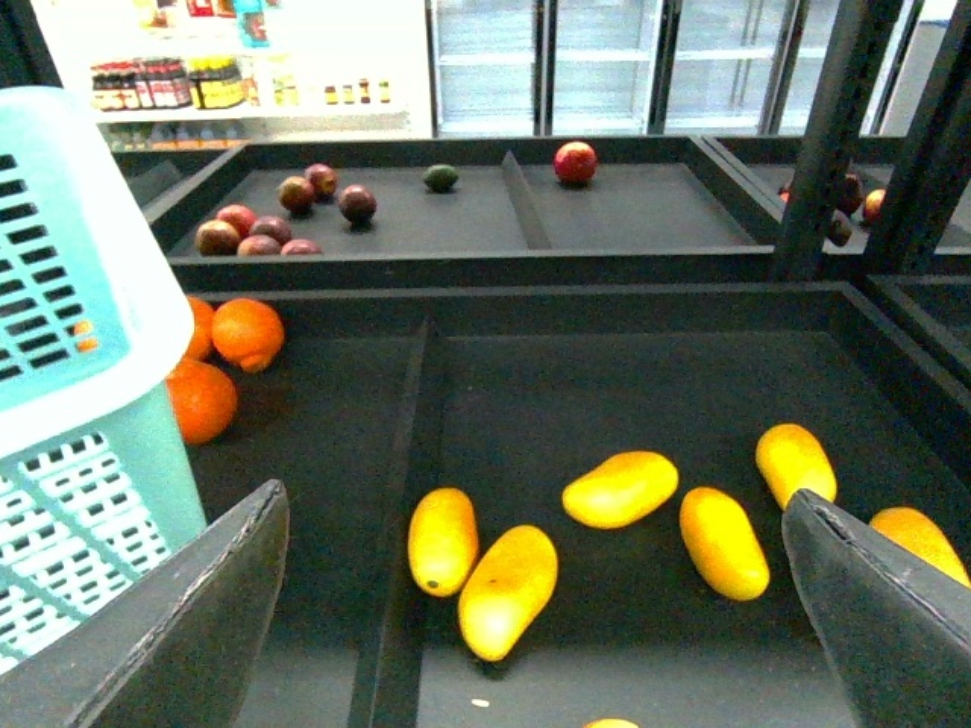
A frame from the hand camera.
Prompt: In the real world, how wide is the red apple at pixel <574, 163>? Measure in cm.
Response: Around 10.7 centimetres

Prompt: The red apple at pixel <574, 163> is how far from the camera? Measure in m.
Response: Around 1.420 metres

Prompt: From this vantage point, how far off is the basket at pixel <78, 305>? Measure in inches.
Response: Around 16.6 inches

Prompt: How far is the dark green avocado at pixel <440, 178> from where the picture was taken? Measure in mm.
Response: Around 1428 millimetres

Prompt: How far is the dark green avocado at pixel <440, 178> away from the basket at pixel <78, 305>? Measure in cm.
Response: Around 110.1 centimetres

